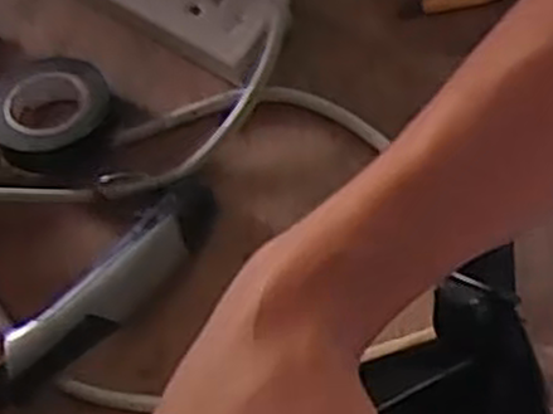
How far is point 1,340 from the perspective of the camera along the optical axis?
516 mm

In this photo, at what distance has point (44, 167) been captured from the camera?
53.4cm

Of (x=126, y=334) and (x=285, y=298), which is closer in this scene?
(x=285, y=298)

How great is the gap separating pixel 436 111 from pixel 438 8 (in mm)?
270

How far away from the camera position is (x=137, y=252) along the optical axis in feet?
1.647

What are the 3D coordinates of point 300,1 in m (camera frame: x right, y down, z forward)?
(0.014, -0.115, 0.565)

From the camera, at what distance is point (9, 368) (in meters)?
0.491

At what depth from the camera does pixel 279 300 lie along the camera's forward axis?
0.918 ft

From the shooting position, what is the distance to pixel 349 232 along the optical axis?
0.286 meters

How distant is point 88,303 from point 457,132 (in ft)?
0.851

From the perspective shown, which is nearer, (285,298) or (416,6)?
(285,298)

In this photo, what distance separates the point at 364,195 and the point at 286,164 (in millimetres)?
244

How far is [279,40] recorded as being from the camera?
536 mm

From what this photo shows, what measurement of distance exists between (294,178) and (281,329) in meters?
0.261

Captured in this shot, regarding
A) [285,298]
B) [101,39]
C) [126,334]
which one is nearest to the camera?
[285,298]

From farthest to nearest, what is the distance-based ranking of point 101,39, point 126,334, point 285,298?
point 101,39 → point 126,334 → point 285,298

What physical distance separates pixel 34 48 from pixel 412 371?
31.4cm

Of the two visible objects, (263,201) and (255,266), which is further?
(263,201)

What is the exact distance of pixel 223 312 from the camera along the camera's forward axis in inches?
11.55

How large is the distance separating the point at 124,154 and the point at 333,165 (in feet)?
0.371

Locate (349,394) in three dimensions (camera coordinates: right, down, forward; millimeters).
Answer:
(20, 51, 268)

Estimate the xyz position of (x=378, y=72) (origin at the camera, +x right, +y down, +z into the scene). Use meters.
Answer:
(0.056, -0.074, 0.546)

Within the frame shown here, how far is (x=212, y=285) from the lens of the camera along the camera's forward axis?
0.524 metres
